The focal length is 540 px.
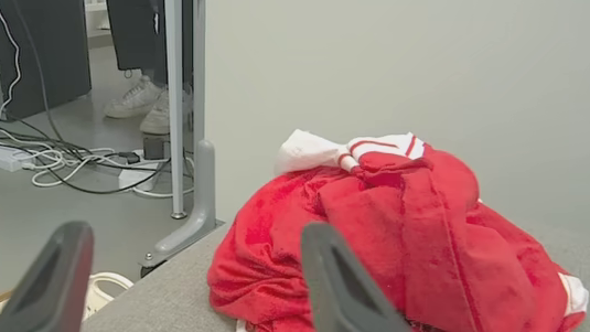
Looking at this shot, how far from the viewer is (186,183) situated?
130.0 centimetres

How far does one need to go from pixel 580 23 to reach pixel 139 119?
1.58m

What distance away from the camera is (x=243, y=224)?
373 mm

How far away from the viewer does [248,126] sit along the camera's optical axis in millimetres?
1015

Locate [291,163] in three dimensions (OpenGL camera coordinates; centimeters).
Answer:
(-0.3, 0.1, -41.2)

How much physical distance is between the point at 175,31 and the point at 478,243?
968 mm

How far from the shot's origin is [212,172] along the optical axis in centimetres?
110.2

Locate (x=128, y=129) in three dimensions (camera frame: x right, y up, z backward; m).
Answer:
(-0.599, 0.133, -1.885)

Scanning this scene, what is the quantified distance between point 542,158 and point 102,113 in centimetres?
168.6

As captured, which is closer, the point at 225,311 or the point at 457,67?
the point at 225,311

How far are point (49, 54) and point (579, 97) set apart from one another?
170.3 cm

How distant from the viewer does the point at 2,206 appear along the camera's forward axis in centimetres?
137.1

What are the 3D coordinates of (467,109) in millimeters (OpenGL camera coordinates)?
(241, 78, -816)

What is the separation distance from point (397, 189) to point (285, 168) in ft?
0.43

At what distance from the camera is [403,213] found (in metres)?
0.29

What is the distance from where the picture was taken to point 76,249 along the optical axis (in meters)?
0.09

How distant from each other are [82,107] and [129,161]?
0.63 metres

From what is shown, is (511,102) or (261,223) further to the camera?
(511,102)

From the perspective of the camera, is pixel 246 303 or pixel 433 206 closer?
pixel 433 206

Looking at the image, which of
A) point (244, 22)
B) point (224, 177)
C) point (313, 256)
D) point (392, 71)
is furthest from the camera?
point (224, 177)

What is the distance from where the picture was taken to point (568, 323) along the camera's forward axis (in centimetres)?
33.4

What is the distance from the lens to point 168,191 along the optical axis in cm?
147.8

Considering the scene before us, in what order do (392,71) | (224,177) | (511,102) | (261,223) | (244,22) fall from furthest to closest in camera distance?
1. (224,177)
2. (244,22)
3. (392,71)
4. (511,102)
5. (261,223)
